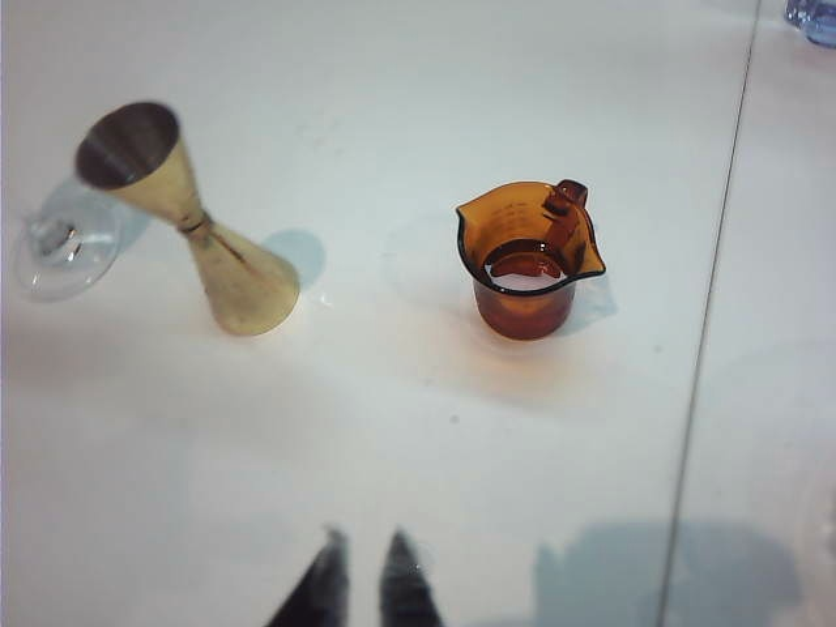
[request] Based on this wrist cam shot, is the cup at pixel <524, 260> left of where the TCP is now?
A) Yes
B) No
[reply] B) No
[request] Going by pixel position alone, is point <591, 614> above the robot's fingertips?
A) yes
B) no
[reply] B) no
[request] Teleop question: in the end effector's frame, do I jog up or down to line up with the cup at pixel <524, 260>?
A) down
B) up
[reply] A) down
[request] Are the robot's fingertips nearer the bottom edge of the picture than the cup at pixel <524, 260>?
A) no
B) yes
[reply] B) yes
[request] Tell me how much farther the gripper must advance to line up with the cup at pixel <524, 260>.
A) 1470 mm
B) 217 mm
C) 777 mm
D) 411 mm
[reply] B) 217 mm
